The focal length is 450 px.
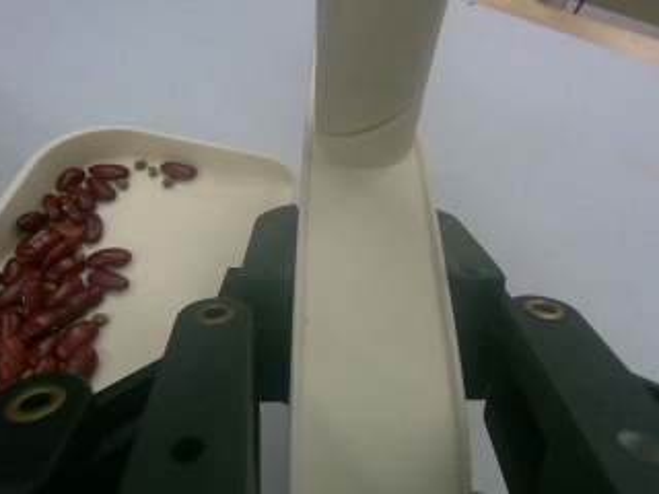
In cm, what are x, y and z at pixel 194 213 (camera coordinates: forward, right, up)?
(19.7, -6.0, 1.5)

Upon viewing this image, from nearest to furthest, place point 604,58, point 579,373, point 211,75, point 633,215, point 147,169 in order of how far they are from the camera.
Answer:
point 579,373 → point 147,169 → point 633,215 → point 211,75 → point 604,58

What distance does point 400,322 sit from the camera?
7.4 centimetres

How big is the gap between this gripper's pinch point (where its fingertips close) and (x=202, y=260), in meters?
0.092

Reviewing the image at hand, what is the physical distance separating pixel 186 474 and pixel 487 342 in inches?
2.22

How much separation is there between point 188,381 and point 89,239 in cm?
14.0

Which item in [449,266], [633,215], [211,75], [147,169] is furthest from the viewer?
[211,75]

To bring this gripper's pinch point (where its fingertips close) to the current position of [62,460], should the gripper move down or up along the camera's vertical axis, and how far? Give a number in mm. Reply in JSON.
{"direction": "down", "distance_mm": 18}

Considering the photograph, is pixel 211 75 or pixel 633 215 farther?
pixel 211 75

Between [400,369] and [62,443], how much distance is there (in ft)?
0.150

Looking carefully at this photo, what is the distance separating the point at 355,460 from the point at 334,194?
0.049m

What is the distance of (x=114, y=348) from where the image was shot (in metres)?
0.156

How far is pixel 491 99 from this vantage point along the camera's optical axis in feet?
0.927

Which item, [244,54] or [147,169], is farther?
[244,54]

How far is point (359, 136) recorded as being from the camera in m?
0.091

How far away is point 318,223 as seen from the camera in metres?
0.085

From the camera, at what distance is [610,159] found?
0.255 metres

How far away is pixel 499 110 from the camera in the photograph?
0.904 feet

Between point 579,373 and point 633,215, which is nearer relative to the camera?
point 579,373

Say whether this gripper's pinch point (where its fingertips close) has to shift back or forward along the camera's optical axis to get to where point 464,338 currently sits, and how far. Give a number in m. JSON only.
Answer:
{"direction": "back", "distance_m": 0.030}

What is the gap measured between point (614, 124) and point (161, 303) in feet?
0.920

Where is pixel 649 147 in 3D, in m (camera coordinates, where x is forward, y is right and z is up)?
(0.266, 0.189, 0.059)

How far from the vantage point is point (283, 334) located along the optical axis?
3.18 inches

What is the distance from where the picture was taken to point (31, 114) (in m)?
0.234

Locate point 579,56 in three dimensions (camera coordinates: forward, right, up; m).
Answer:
(0.330, 0.184, 0.140)

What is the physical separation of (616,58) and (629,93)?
0.050 metres

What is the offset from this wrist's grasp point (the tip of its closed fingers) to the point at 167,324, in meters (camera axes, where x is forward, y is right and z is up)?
(0.052, -0.066, -0.022)
